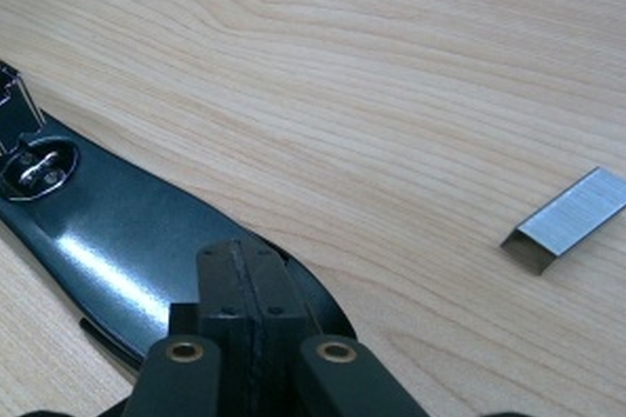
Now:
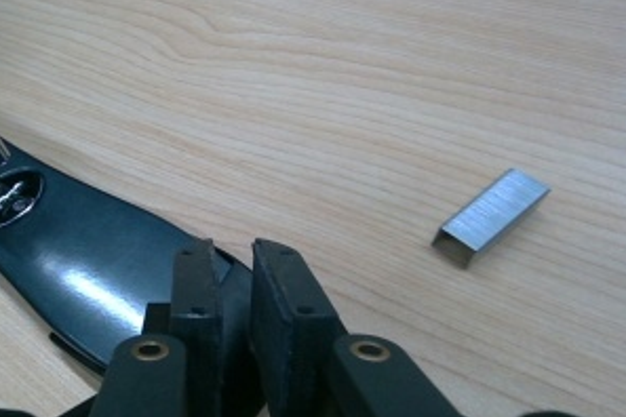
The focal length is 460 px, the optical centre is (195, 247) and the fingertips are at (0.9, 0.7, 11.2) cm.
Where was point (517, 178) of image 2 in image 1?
[604, 178]
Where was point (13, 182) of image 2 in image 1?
[45, 152]
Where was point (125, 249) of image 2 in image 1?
[168, 235]
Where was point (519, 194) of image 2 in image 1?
[606, 196]
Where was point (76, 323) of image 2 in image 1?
[113, 311]
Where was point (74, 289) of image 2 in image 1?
[111, 274]
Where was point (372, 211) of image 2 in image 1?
[434, 205]
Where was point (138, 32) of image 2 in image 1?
out of view
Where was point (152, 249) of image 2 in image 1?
[198, 237]
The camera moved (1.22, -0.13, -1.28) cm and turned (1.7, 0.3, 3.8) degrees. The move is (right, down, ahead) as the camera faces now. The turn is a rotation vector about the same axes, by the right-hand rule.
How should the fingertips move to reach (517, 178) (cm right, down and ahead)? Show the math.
Same point in image 1: (604, 178)
Lens distortion: small
Corrected for the turn = (604, 178) rotated by (-1.7, -0.3, -3.8) degrees = (593, 166)
Shift in x = 593 - 517 = 76 px
Pixels from centre = 593 - 195 = 398 px
Depth = (focal length × move right - pixels from centre × move ahead) / shift = (460 × 1.22 - 398 × (-1.28)) / 76 = (561.2 - (-509.44)) / 76 = 1070.64 / 76 = 14.1 cm
Right of the camera ≈ 10.0 cm
Down from the camera ≈ -2.2 cm
From the fingertips = (right, down, depth) - fingertips = (10.0, -2.2, 14.1) - (0.9, 0.7, 11.2) = (9.1, -2.9, 2.9) cm
Between the fingers? no
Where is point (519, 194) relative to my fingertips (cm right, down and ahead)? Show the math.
Same point in image 1: (606, 196)
Lens distortion: small
Corrected for the turn = (606, 196) rotated by (-1.7, -0.3, -3.8) degrees = (596, 183)
Shift in x = 596 - 519 = 77 px
Pixels from centre = 596 - 195 = 401 px
Depth = (focal length × move right - pixels from centre × move ahead) / shift = (460 × 1.22 - 401 × (-1.28)) / 77 = (561.2 - (-513.28)) / 77 = 1074.48 / 77 = 14.0 cm
Right of the camera = (x - centre x) × depth / focal length = (519 - 195) × 14.0 / 460 = 9.9 cm
Down from the camera = (y - centre y) × depth / focal length = (194 - 247) × 14.0 / 460 = -1.6 cm
From the fingertips = (right, down, depth) - fingertips = (9.9, -1.6, 14.0) - (0.9, 0.7, 11.2) = (9.0, -2.3, 2.8) cm
Between the fingers? no
